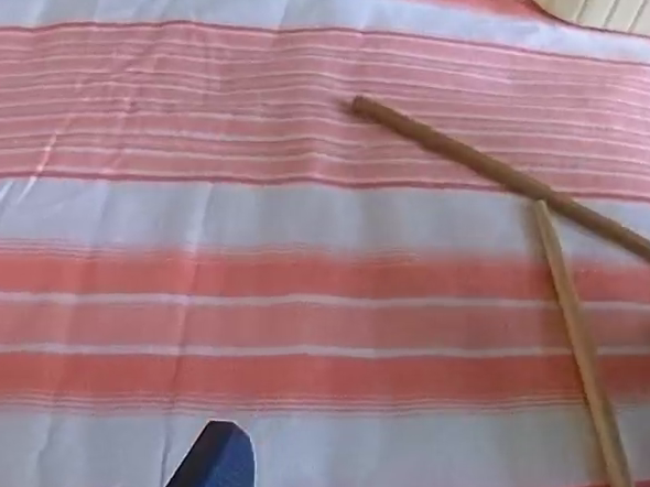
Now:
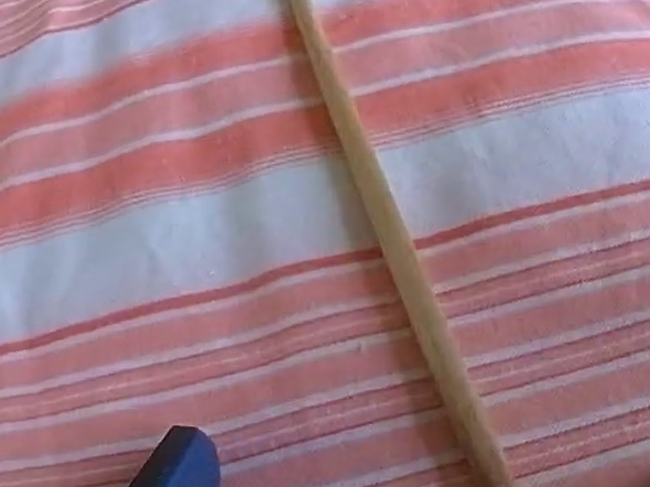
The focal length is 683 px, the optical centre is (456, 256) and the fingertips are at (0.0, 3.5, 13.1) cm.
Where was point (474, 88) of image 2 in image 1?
out of view
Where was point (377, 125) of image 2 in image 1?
[611, 389]
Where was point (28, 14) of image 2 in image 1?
[281, 142]
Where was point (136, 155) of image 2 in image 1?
[421, 361]
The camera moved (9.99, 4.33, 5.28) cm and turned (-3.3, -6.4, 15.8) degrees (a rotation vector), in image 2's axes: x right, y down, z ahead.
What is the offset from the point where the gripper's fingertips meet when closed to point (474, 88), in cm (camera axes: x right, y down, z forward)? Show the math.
Same point in image 1: out of view, so can't triangulate
Depth ≈ 16.3 cm
Right of the camera = (x - centre x) · depth / focal length = (474 - 456) · 16.3 / 683 = 0.4 cm
Down from the camera = (y - centre y) · depth / focal length = (88 - 256) · 16.3 / 683 = -4.0 cm
From the fingertips = (right, down, depth) - fingertips = (0.4, -4.0, 16.3) - (0.0, 3.5, 13.1) = (0.4, -7.5, 3.2) cm
Would the fingertips close on that exact spot? no
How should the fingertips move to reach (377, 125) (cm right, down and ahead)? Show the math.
Same point in image 1: (611, 389)
Lens distortion: small
Without the rotation = (611, 389) rotated by (3.3, 6.4, -15.8) degrees = (717, 294)
Shift in x = 717 - 377 = 340 px
Pixels from centre = 717 - 456 = 261 px
Depth = (focal length · move right - pixels from centre · move ahead) / shift = (683 · 9.99 - 261 · 5.28) / 340 = (6823.17 - 1378.08) / 340 = 5445.09 / 340 = 16.0 cm
Right of the camera = (x - centre x) · depth / focal length = (377 - 456) · 16.0 / 683 = -1.9 cm
Down from the camera = (y - centre y) · depth / focal length = (125 - 256) · 16.0 / 683 = -3.1 cm
From the fingertips = (right, down, depth) - fingertips = (-1.9, -3.1, 16.0) - (0.0, 3.5, 13.1) = (-1.9, -6.6, 2.9) cm
Would the fingertips close on that exact spot? no
